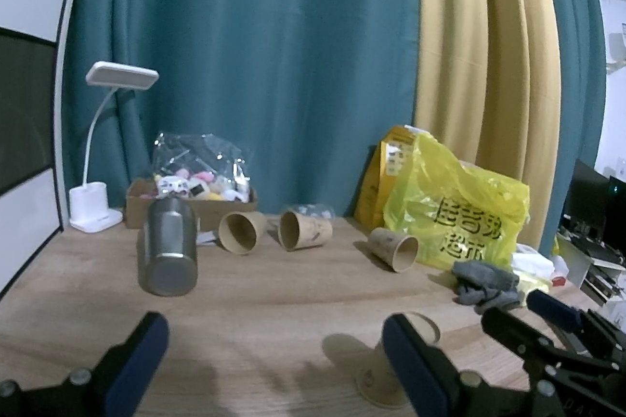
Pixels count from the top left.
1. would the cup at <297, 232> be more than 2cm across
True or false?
true
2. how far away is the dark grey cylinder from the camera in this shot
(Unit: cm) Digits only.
36.1
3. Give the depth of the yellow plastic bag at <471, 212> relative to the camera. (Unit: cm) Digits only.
50.4
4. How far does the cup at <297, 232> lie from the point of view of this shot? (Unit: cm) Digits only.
53.8
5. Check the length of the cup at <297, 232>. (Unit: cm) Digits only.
9.6
